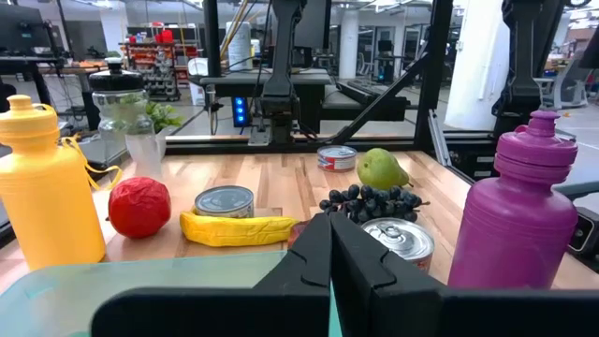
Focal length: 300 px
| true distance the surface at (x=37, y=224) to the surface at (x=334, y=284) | 0.35 metres |
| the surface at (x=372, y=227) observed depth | 0.38 metres |
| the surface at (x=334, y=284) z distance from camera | 0.09 metres |
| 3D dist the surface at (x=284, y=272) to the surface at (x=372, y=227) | 0.33 metres |
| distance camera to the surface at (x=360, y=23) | 4.07 metres |
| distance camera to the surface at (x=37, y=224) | 0.30 metres |
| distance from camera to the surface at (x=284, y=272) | 0.06 metres |
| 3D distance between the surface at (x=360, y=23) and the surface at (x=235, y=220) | 4.31 metres |
